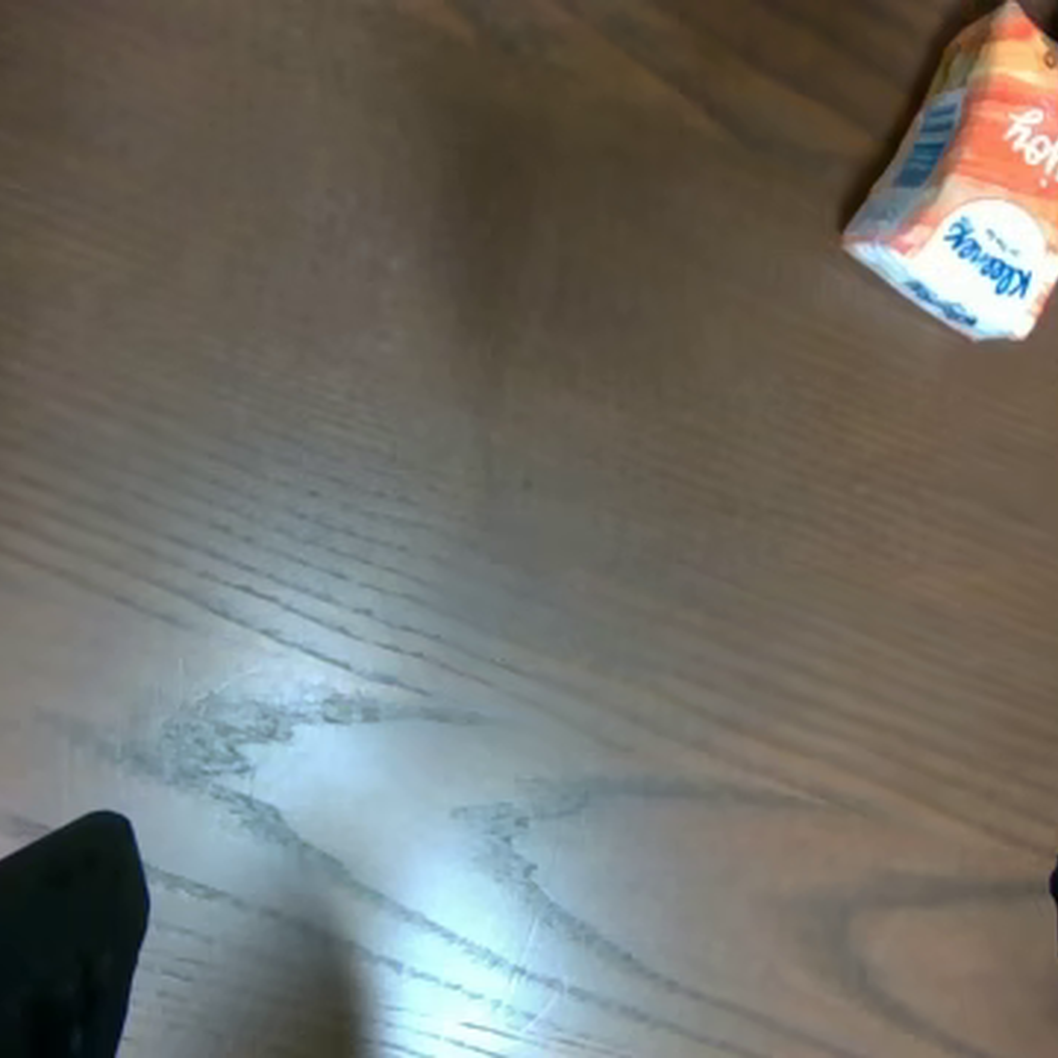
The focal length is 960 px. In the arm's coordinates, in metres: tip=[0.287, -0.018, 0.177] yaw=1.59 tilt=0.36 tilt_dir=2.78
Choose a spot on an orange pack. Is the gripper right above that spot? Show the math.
Orange pack: at (968, 224)
Where the gripper would land: (497, 572)
Error right in the image ≈ 0.119 m
Error up in the image ≈ 0.096 m
Image right, in the arm's axes = (cos(yaw), sin(yaw)) = (cos(1.59), sin(1.59)) = (-0.019, 1.000)
Image up, in the arm's axes = (-sin(yaw), cos(yaw)) = (-1.000, -0.019)
Move = error right * image right + error up * image up = 0.119 * (-0.019, 1.000) + 0.096 * (-1.000, -0.019) = (-0.098, 0.117) m
Target = tip + move = (0.287, -0.018) + (-0.098, 0.117) = (0.189, 0.099) m
Distance to move = sqrt((-0.098)^2 + 0.117^2) = 0.153 m
Lined up (within 0.02 m)? 0.153 >= 0.02, so no
